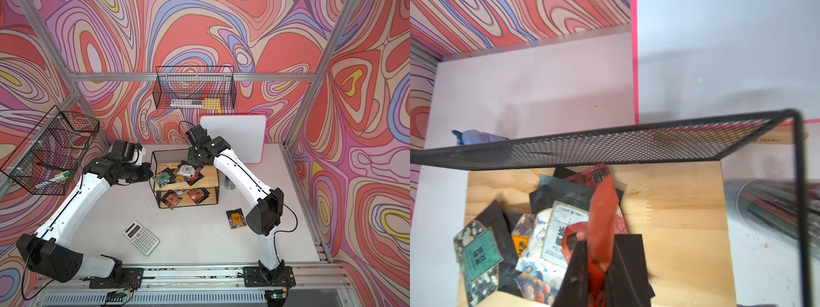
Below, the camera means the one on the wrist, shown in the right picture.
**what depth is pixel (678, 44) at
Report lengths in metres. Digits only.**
0.178

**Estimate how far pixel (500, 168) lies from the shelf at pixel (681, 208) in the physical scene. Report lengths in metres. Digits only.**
0.203

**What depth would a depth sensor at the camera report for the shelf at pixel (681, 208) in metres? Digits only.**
0.160

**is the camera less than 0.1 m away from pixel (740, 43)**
no

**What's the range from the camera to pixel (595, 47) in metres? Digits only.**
0.392

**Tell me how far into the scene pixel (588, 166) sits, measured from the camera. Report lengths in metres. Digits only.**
0.176

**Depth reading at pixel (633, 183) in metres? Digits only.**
0.170

